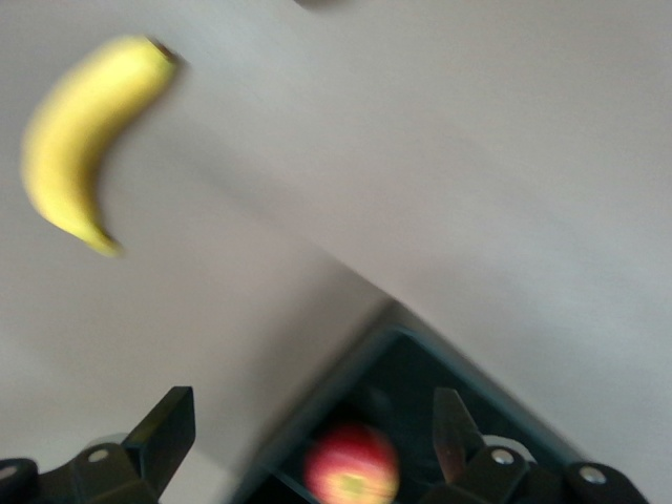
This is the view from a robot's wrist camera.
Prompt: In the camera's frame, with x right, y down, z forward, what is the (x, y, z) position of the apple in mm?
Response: [12, 172, 337]

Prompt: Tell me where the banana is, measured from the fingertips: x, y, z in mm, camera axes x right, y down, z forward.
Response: [-183, -191, 161]

